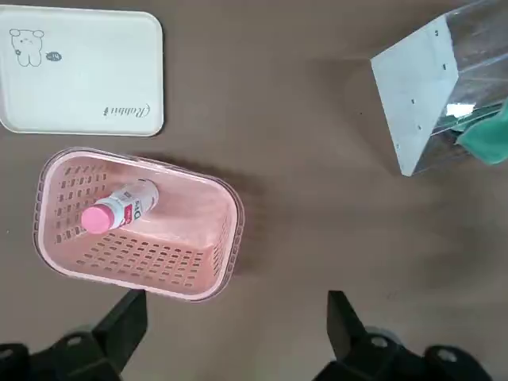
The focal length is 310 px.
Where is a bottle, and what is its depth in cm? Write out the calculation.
Location: (115, 210)
Endpoints: (112, 193), (127, 223)
Apparent span = sqrt((127 - 112)^2 + (223 - 193)^2) = 34 px
Physical span ≈ 5.0 cm
Depth = focal length * physical span / apparent span = 310 * 5.0 / 34 = 45.6 cm
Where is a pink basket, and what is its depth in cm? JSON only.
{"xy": [177, 253], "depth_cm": 60.1}
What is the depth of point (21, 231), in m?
0.62
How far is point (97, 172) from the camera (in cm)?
55.1
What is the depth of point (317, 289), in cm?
66.5
